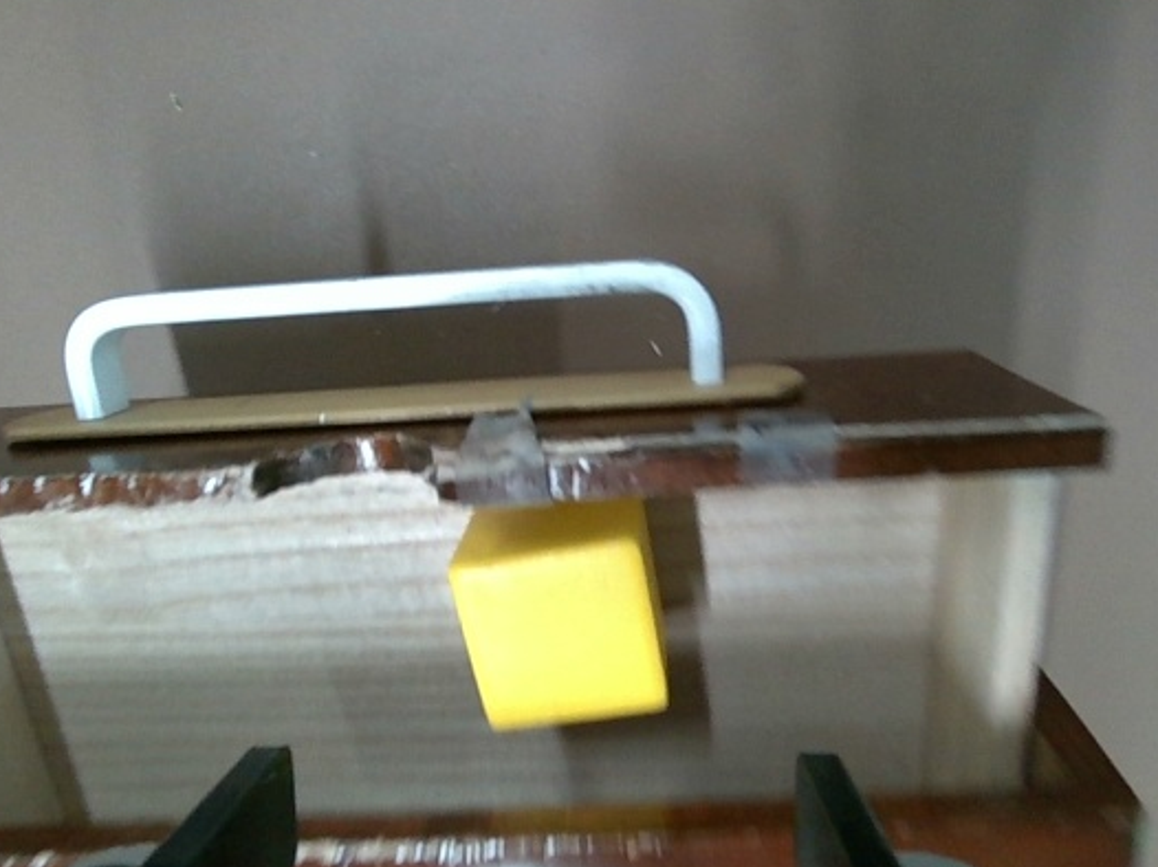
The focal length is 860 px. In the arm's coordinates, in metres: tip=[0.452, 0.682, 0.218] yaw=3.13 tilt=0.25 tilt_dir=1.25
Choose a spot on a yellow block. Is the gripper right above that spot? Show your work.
Yellow block: pixel (551, 582)
Going straight down, the gripper lands at: (580, 624)
Gap right in the picture: about -0.007 m
Gap up in the picture: about 0.012 m
Picture right, in the arm's axes = (cos(yaw), sin(yaw)) = (cos(3.13), sin(3.13)) = (-1.000, 0.012)
Picture up, in the arm's axes = (-sin(yaw), cos(yaw)) = (-0.012, -1.000)
Move = gap right * picture right + gap up * picture up = -0.007 * (-1.000, 0.012) + 0.012 * (-0.012, -1.000) = (0.007, -0.012) m
Target = tip + move = (0.452, 0.682) + (0.007, -0.012) = (0.459, 0.670) m
Length of the move = sqrt(0.007^2 + (-0.012)^2) = 0.014 m
Lined up (within 0.02 m)? 0.014 < 0.02, so yes
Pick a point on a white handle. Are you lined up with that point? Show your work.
White handle: pixel (91, 339)
Going straight down, the gripper lands at: (580, 624)
Gap right in the picture: about -0.126 m
Gap up in the picture: about 0.068 m
Picture right, in the arm's axes = (cos(yaw), sin(yaw)) = (cos(3.13), sin(3.13)) = (-1.000, 0.012)
Picture up, in the arm's axes = (-sin(yaw), cos(yaw)) = (-0.012, -1.000)
Move = gap right * picture right + gap up * picture up = -0.126 * (-1.000, 0.012) + 0.068 * (-0.012, -1.000) = (0.125, -0.070) m
Target = tip + move = (0.452, 0.682) + (0.125, -0.070) = (0.577, 0.612) m
Length of the move = sqrt(0.125^2 + (-0.070)^2) = 0.143 m
Lined up (within 0.02 m)? 0.143 >= 0.02, so no
